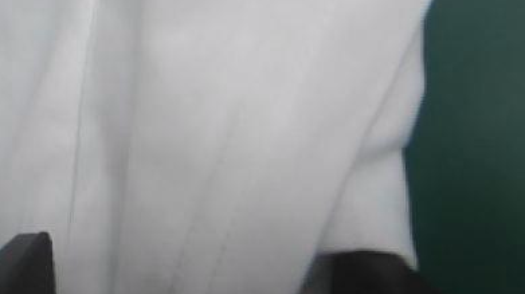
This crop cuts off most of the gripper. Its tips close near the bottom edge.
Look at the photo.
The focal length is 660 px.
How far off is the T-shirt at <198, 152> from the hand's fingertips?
About 0.027 m from the T-shirt at <198, 152>.

